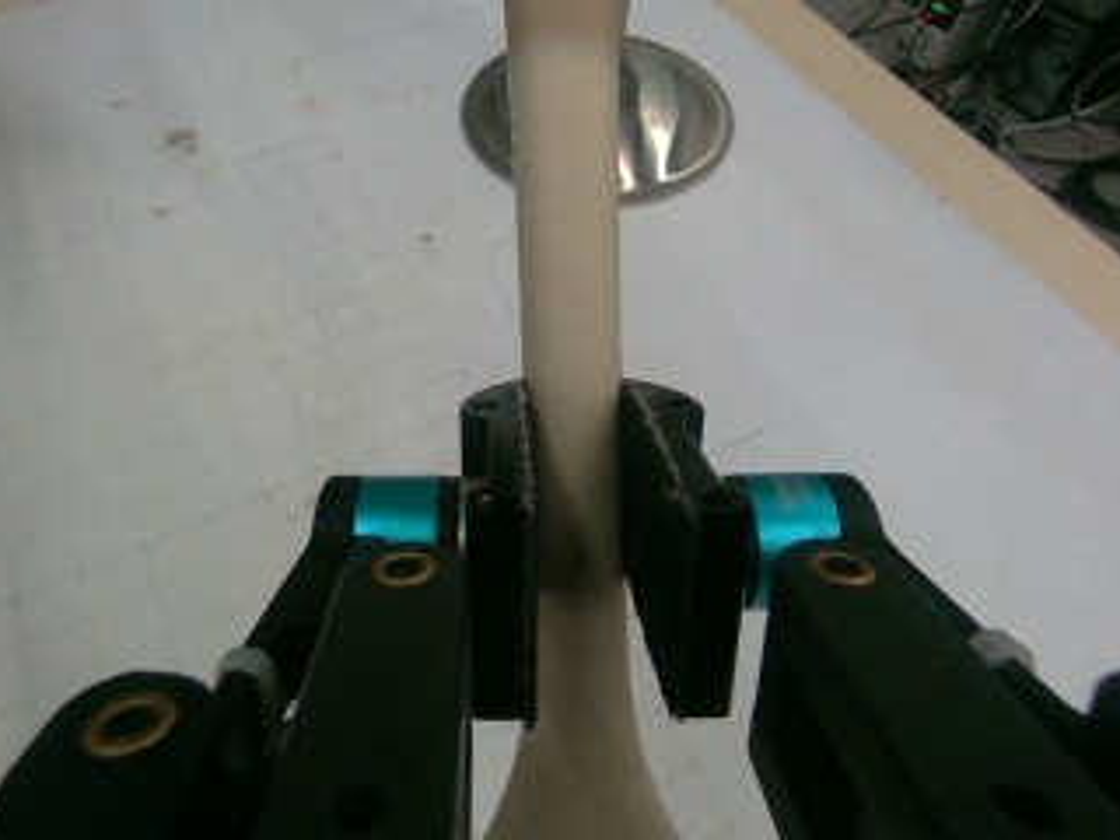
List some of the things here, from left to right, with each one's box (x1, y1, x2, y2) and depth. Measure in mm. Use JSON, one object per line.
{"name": "shiny metal bowl", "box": [462, 38, 732, 203], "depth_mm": 410}
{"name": "black cable", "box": [945, 105, 1001, 150], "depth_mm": 1379}

